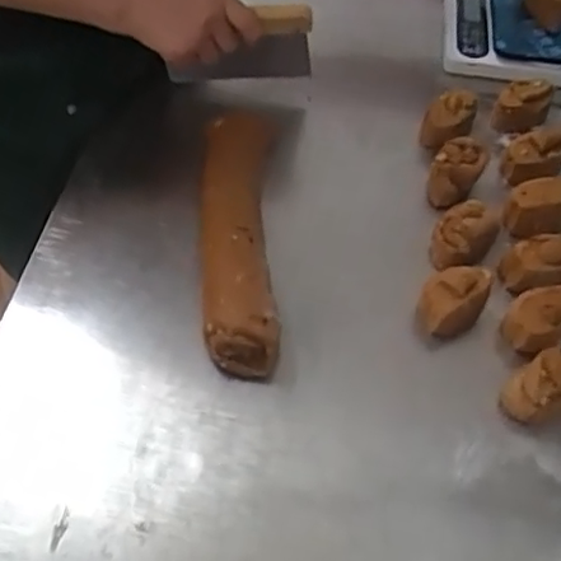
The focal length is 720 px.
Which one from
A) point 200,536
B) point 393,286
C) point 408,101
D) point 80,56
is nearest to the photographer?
point 200,536

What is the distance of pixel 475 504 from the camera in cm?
54.4

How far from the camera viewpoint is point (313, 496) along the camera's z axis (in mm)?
536

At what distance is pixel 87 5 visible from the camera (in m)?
0.593

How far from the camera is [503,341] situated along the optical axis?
0.614 meters

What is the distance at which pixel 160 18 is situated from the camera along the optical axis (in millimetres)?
609

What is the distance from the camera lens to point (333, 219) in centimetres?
82.4

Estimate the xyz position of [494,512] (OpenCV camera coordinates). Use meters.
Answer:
(0.154, 0.167, 0.541)

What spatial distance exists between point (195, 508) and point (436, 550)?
0.567ft

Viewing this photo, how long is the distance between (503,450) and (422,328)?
0.113m

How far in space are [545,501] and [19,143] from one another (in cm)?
58.3

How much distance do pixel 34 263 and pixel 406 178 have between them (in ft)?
1.273

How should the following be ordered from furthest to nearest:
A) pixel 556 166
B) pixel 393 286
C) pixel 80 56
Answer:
pixel 393 286
pixel 556 166
pixel 80 56

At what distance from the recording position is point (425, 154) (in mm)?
740

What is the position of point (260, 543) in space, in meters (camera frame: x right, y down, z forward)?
(-0.015, 0.183, 0.512)

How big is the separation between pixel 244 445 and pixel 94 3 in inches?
15.09

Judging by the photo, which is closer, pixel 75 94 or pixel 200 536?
pixel 200 536

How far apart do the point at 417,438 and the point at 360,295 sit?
1.057 ft

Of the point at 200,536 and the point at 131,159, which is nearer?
the point at 200,536

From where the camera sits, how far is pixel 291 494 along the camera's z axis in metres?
0.533

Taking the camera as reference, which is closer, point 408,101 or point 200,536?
point 200,536

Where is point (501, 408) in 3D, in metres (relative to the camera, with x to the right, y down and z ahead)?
(0.174, 0.101, 0.586)

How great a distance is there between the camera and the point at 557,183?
0.677m
